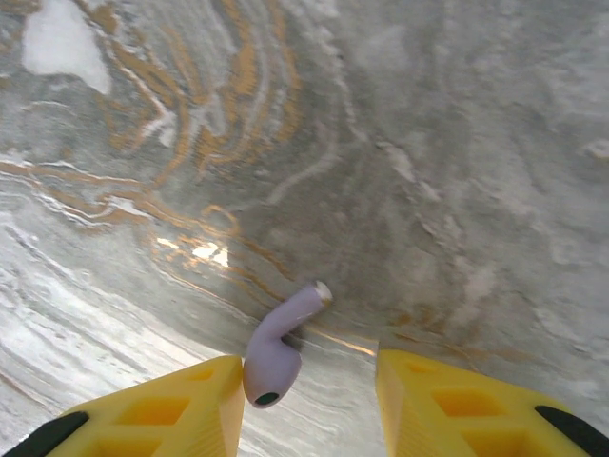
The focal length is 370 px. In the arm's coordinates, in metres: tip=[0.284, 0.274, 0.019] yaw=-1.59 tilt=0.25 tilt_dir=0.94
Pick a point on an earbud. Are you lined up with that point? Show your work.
Earbud: at (271, 367)
Where the gripper would land: (312, 360)
Gap right in the image ≈ -0.009 m
Gap up in the image ≈ 0.003 m
Image right, in the arm's axes = (cos(yaw), sin(yaw)) = (cos(-1.59), sin(-1.59)) = (-0.019, -1.000)
Image up, in the arm's axes = (-sin(yaw), cos(yaw)) = (1.000, -0.019)
Move = gap right × image right + gap up × image up = -0.009 × (-0.019, -1.000) + 0.003 × (1.000, -0.019) = (0.003, 0.009) m
Target = tip + move = (0.284, 0.274) + (0.003, 0.009) = (0.287, 0.283) m
Distance to move = √(0.003² + 0.009²) = 0.009 m
Lined up (within 0.02 m)? 0.009 < 0.02, so yes
